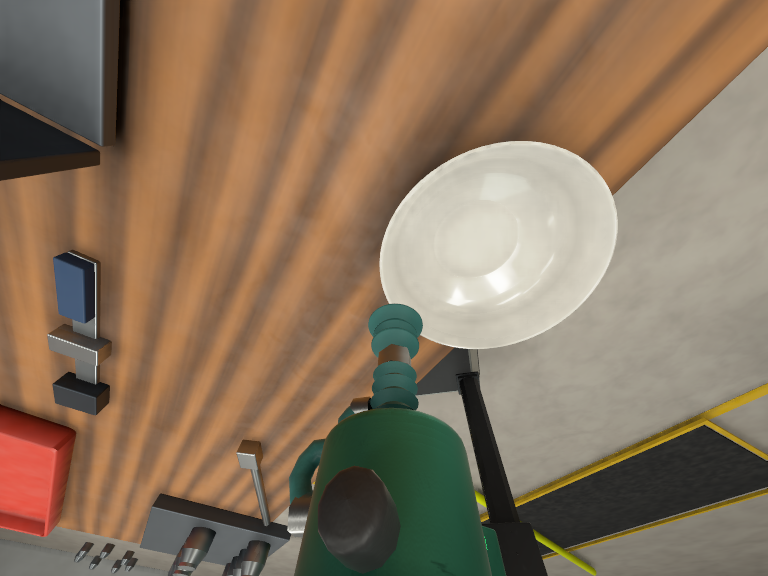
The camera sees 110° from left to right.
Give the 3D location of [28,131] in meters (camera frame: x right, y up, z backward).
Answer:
(-0.228, 0.100, -0.173)

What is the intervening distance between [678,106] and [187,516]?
94.5cm

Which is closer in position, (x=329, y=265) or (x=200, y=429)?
(x=329, y=265)

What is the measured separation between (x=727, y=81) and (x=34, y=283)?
62.2cm

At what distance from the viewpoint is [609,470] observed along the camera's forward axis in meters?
2.03

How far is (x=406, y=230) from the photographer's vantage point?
218mm

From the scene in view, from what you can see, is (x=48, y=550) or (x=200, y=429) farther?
(x=48, y=550)

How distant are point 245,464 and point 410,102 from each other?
0.54m

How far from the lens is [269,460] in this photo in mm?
473

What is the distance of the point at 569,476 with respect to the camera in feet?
7.03

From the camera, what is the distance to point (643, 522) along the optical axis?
248.6 cm

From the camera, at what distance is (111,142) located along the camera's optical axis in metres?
0.20

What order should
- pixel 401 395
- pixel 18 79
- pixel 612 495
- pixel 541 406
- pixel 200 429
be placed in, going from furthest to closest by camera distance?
pixel 612 495
pixel 541 406
pixel 200 429
pixel 18 79
pixel 401 395

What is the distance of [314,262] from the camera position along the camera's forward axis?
259mm

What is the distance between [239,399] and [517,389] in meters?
1.67

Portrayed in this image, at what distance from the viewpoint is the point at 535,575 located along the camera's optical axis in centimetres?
64.9

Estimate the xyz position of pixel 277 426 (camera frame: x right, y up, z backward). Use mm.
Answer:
(-164, -213, -415)

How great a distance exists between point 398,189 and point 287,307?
0.17 meters

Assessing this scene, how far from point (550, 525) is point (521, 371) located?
7.486 feet

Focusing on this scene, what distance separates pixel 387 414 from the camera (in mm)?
65

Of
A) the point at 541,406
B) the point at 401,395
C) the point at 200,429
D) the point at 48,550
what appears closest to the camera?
the point at 401,395

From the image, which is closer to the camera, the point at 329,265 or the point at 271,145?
the point at 271,145

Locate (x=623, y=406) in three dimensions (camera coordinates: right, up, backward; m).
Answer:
(1.483, -0.734, -1.669)
